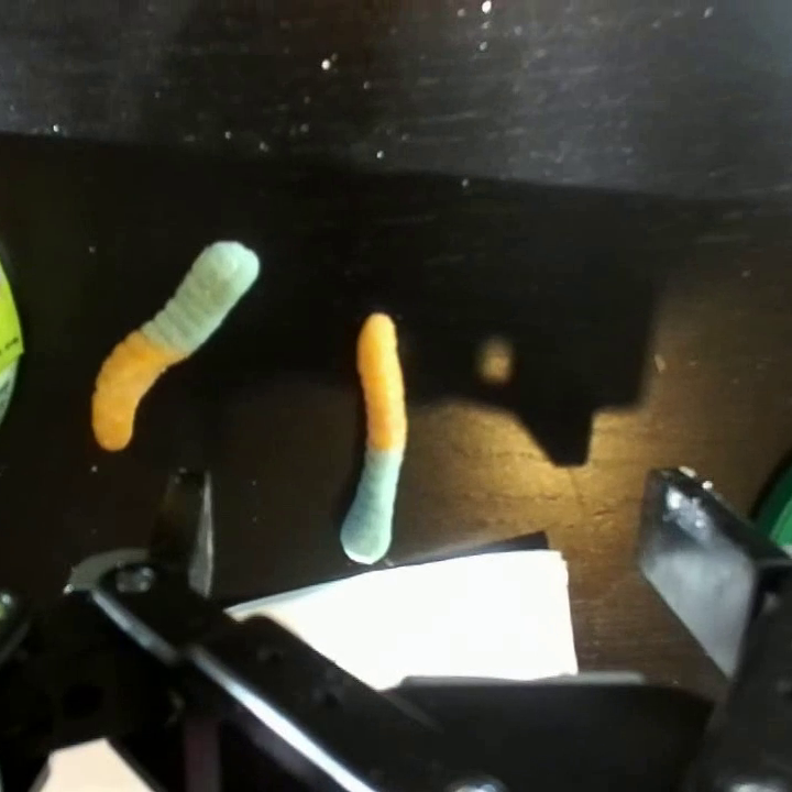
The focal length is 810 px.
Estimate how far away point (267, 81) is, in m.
0.156
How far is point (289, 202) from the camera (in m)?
0.163
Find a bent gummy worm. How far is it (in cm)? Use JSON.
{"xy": [168, 339], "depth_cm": 16.6}
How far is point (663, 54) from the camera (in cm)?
15.5
